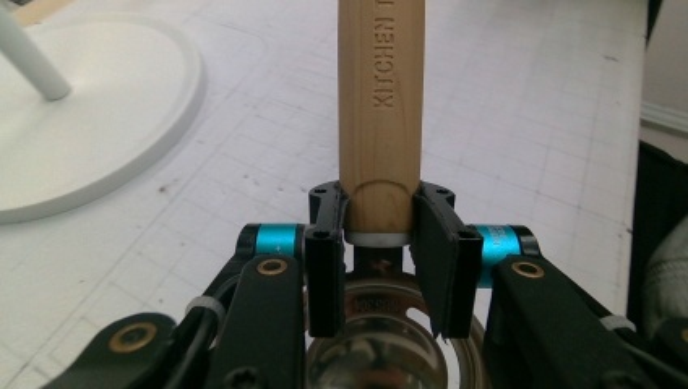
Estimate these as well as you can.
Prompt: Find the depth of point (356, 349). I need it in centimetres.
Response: 8.2 centimetres

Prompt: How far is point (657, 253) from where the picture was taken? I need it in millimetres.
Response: 259 millimetres

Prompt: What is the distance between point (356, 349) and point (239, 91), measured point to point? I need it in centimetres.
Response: 23.1 centimetres

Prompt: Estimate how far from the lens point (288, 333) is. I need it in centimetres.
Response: 5.2 centimetres

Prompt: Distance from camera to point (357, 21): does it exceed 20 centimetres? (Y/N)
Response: N

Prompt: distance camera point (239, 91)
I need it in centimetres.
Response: 26.6 centimetres

